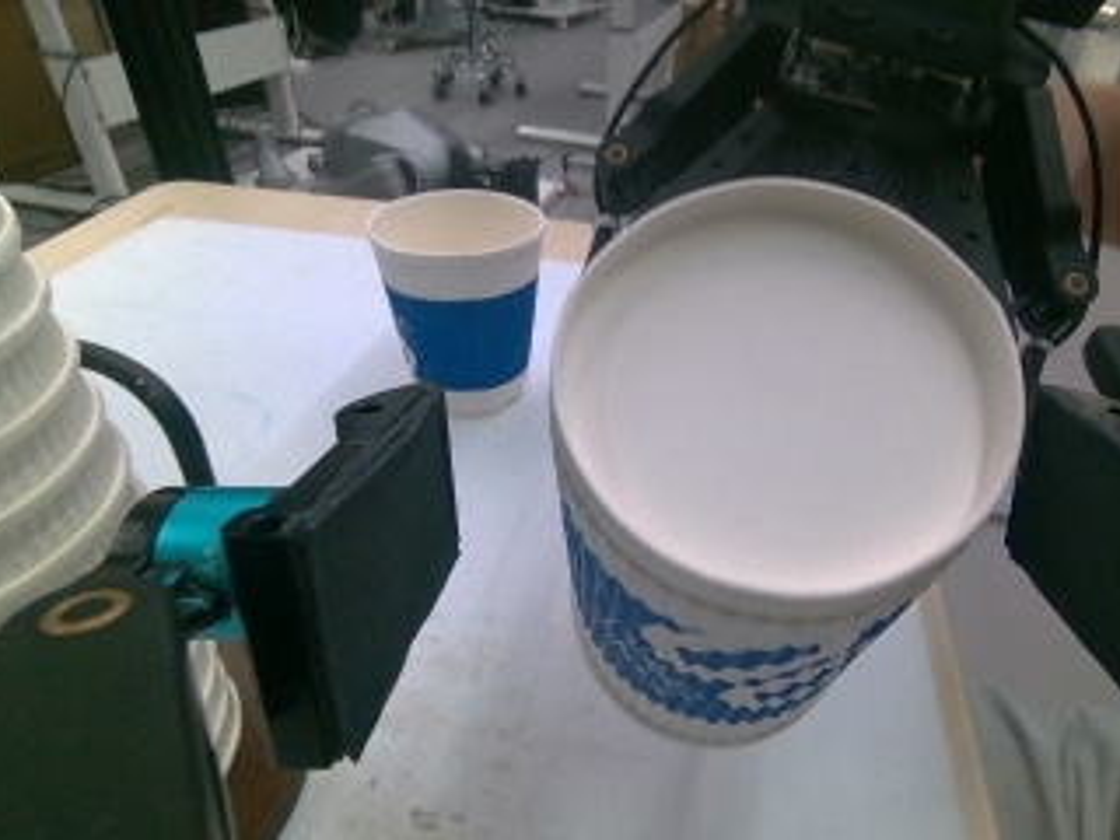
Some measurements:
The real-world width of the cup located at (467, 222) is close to 0.064 m.
